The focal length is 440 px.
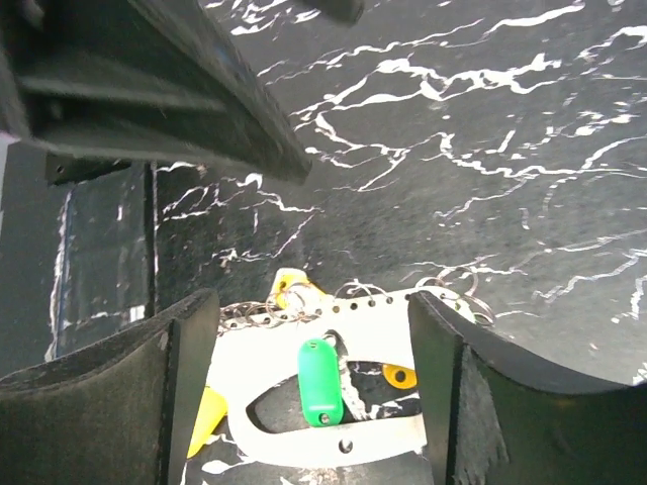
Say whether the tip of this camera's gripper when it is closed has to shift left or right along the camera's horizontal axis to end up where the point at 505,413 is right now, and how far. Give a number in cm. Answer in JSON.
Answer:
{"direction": "right", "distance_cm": 3.2}

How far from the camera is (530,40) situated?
0.29 m

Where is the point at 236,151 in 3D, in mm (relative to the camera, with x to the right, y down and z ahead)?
(-26, -28, 134)

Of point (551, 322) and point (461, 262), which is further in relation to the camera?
point (461, 262)

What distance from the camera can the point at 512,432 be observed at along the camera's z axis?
65 mm

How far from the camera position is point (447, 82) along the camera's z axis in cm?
29.1

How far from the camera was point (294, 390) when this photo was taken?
0.24 metres

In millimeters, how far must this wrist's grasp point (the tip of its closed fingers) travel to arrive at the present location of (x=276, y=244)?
133

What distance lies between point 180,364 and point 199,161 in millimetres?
64

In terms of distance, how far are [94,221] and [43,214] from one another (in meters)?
0.04

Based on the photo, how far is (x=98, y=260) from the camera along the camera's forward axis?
1.017 feet

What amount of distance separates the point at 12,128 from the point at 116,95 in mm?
30

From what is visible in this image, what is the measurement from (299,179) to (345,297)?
0.13 metres

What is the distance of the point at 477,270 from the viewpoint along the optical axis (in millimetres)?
243

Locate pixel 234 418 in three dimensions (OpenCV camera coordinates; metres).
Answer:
(-0.050, 0.098, 0.243)

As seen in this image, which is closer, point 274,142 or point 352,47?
point 274,142

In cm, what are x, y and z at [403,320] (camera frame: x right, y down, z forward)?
(4.5, 4.3, 24.1)

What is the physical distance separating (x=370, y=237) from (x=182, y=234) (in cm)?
12.8

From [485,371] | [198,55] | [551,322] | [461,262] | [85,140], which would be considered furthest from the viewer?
[461,262]

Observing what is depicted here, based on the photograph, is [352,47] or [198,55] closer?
[198,55]

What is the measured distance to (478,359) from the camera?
0.08 metres

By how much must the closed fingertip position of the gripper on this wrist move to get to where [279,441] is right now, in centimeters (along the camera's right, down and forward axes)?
(-1.9, 8.7, 8.4)

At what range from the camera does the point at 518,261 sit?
24.0 cm

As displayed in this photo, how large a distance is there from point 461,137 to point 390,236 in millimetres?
79

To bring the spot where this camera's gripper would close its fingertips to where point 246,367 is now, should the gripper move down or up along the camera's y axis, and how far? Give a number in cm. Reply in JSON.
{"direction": "down", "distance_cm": 5.2}

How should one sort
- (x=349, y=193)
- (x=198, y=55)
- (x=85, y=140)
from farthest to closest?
(x=349, y=193) → (x=85, y=140) → (x=198, y=55)

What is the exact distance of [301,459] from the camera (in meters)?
0.23
